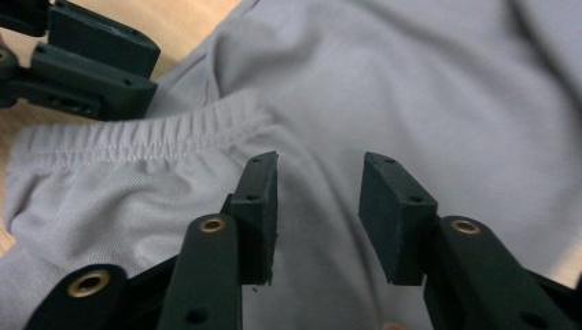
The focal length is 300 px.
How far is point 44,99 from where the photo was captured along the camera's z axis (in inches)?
4.09

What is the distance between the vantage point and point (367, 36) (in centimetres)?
17.1

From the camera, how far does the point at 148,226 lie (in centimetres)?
11.1

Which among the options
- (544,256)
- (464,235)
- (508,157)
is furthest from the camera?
(508,157)

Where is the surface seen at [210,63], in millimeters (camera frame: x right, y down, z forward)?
(-44, -55, 164)

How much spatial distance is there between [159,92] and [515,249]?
175mm

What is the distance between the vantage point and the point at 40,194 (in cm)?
12.2

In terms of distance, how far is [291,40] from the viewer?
0.548ft

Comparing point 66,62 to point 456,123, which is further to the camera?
point 456,123

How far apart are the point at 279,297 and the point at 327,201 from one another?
39mm

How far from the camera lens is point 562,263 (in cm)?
9.8

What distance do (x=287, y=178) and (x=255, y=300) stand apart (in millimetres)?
48

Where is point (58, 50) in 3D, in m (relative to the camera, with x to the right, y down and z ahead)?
(-0.084, -0.041, 0.107)

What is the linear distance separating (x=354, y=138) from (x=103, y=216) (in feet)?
0.35

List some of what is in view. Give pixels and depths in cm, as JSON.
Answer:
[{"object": "elastic hem", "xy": [139, 138], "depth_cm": 13.5}]

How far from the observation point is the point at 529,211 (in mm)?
107

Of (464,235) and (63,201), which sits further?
(63,201)

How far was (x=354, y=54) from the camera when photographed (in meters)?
0.17
